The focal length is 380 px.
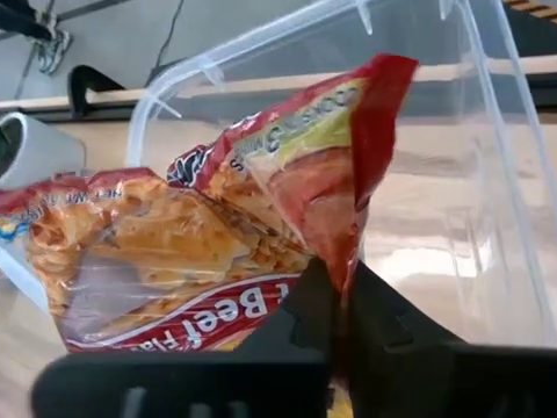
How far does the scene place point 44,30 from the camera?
8.886 feet

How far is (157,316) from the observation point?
0.115 meters

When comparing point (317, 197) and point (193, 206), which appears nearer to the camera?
point (317, 197)

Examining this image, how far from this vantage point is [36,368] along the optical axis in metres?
0.433

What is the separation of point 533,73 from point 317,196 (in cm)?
24.0

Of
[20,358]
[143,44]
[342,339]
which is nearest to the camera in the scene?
[342,339]

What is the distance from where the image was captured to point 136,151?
209 mm

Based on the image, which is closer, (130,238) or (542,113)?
(130,238)

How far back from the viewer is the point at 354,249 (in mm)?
90

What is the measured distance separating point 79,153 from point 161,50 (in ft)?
5.810

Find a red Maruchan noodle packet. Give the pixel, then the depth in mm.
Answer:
[196, 251], 114 mm

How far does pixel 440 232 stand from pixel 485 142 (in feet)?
0.238

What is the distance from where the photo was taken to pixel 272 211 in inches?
4.16

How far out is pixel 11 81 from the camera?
2.846 metres

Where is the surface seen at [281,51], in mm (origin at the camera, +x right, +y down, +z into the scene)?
(2, -89, 214)

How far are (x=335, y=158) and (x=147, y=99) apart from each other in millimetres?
168

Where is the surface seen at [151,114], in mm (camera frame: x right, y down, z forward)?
(-73, -55, 222)

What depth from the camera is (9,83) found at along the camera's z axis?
112.23 inches
